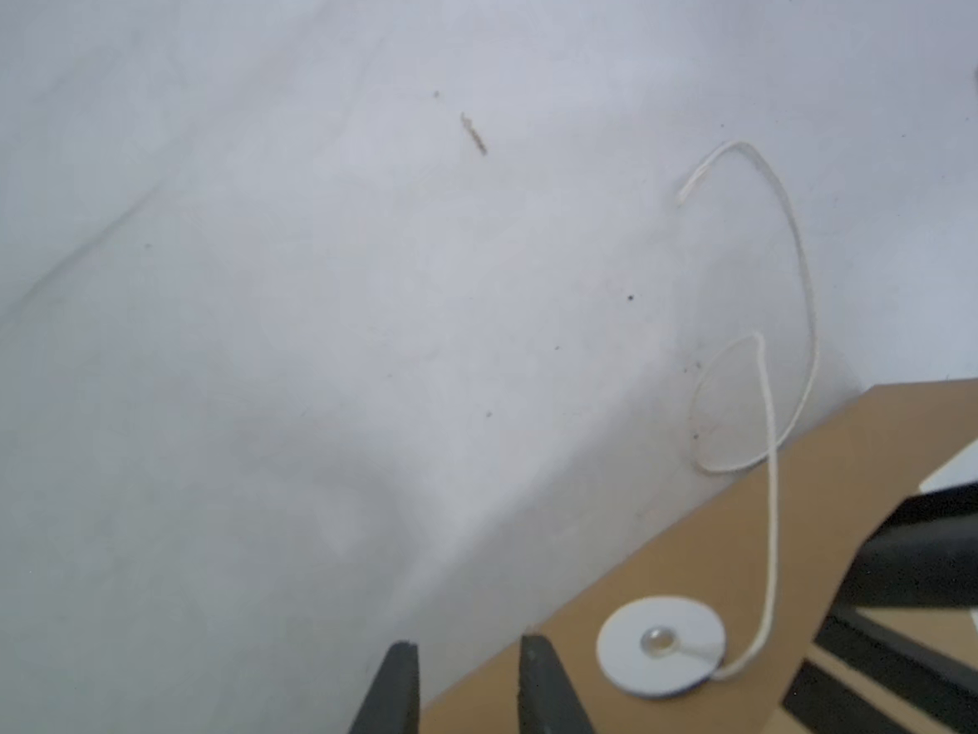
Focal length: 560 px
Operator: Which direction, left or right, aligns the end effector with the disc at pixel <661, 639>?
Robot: Right.
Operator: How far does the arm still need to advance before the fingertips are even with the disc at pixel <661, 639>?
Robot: Approx. 0.6 centimetres.
